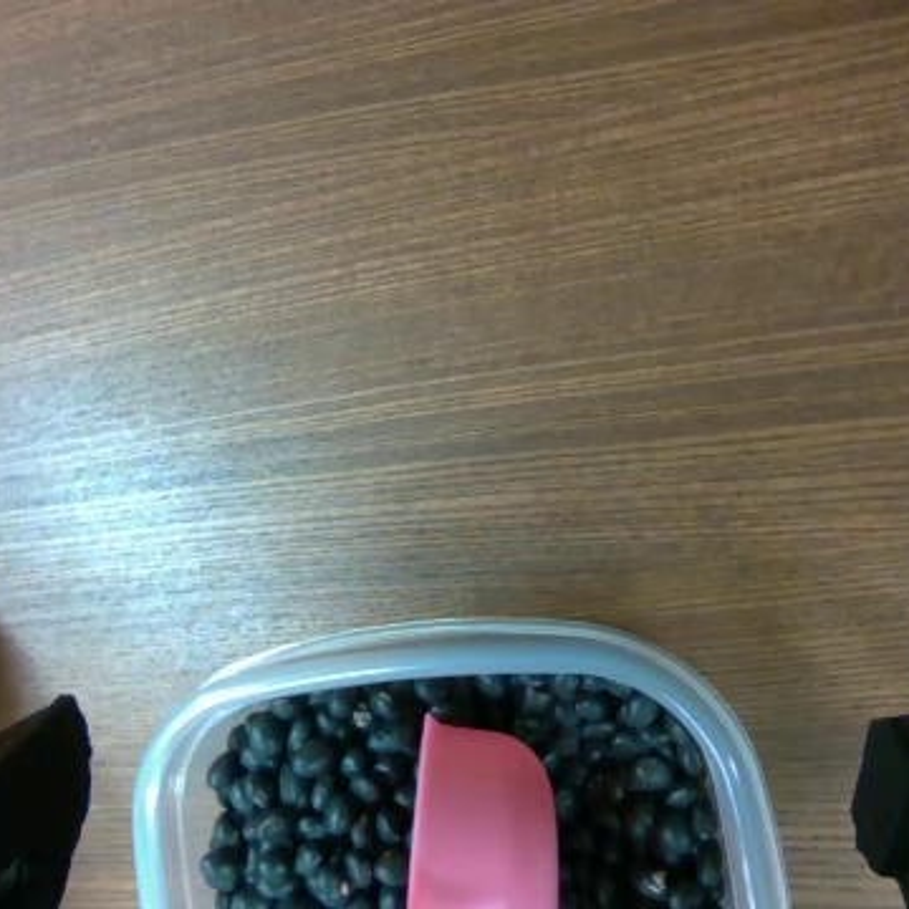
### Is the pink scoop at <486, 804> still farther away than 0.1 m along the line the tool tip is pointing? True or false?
False.

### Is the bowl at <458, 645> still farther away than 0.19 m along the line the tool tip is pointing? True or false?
False.

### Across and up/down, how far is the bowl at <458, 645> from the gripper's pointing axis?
Left 0.007 m, down 0.053 m.

